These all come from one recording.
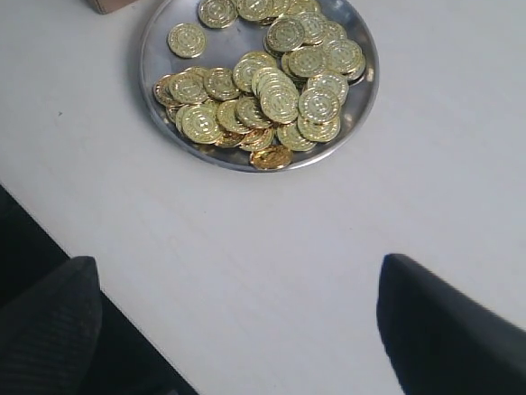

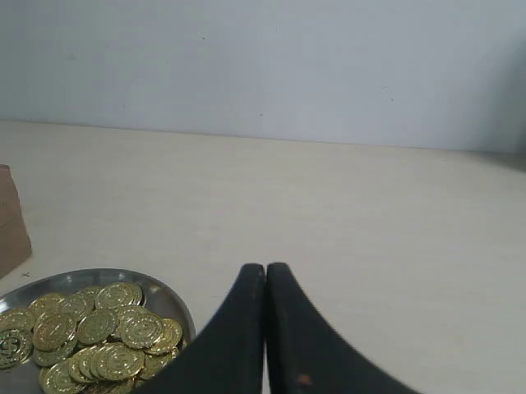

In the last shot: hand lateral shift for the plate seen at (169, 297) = left: 8.6 centimetres
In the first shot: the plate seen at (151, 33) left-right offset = left: 7.3 centimetres
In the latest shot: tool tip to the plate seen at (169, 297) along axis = 22.2 centimetres
